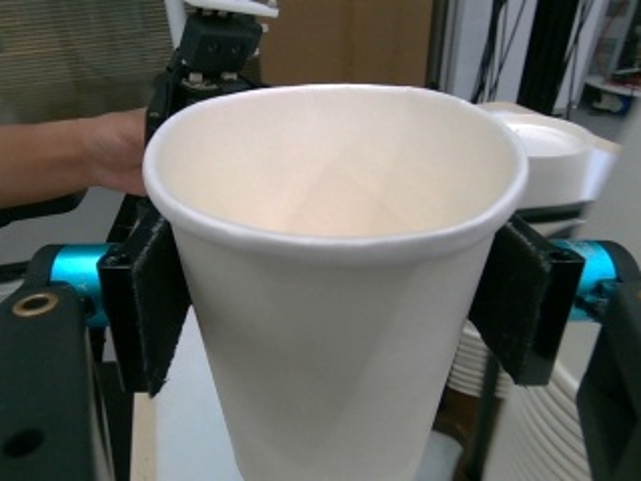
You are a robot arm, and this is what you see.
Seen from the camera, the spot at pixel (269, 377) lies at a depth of 0.075 m.
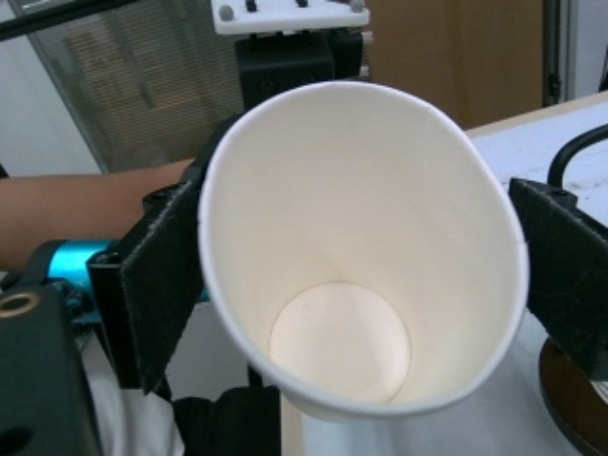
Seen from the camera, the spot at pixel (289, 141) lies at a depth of 0.110 m.
